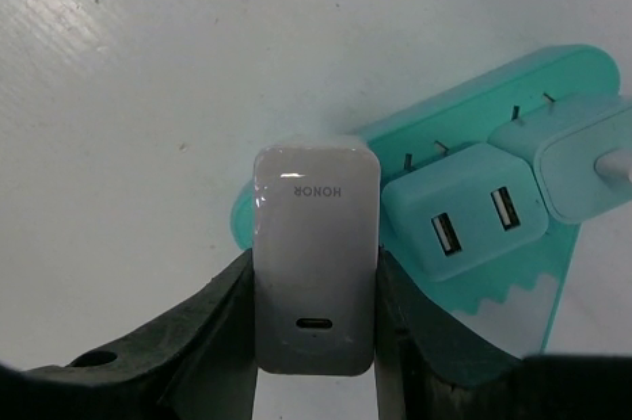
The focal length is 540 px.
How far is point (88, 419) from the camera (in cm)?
4.8
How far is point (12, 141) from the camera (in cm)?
20.3
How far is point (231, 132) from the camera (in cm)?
21.1
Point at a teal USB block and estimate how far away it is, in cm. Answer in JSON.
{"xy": [562, 138], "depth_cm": 15.0}
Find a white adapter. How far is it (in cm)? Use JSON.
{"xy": [315, 189], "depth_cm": 12.0}
